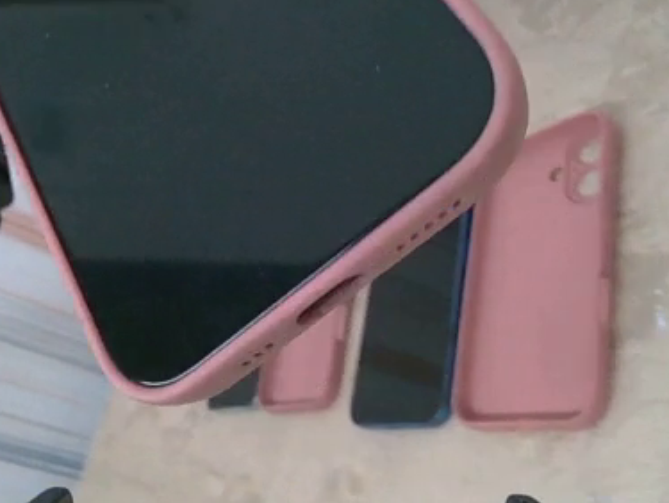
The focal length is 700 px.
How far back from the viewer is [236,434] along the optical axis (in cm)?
48.4

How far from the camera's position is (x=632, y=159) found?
1.071ft

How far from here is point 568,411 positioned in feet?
0.970

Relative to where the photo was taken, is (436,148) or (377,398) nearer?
(436,148)

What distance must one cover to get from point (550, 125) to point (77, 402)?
1.926ft

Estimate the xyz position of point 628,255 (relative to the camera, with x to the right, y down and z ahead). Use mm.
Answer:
(124, 2, 307)

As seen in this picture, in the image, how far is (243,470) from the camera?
460 mm

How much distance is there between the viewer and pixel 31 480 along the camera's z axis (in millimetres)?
704

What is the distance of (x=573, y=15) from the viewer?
395 mm

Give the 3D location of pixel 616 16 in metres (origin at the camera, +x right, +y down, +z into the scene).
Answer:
(0.141, -0.117, 0.370)

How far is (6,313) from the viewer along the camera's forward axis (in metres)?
0.711

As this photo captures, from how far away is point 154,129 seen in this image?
111 mm

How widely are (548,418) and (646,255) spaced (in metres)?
0.079

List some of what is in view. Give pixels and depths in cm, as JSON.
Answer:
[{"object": "pink phone case", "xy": [252, 354], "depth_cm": 9.8}]

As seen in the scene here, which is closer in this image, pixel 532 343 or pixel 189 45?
pixel 189 45

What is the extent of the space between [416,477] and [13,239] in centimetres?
55.4

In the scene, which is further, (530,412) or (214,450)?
(214,450)

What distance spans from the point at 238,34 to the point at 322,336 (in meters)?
0.352
